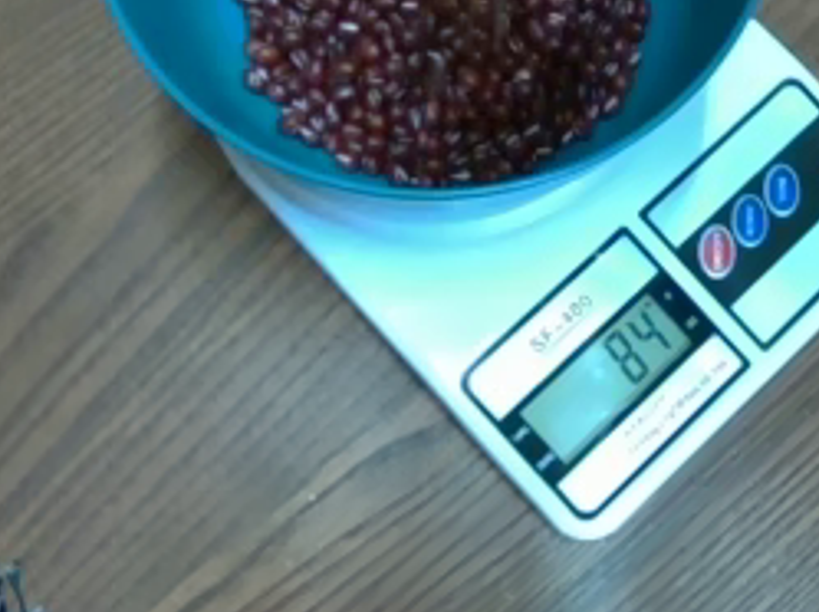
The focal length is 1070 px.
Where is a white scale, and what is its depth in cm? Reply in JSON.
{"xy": [593, 304], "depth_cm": 31.2}
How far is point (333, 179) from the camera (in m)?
0.235
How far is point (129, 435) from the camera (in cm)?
31.7
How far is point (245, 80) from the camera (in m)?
0.296
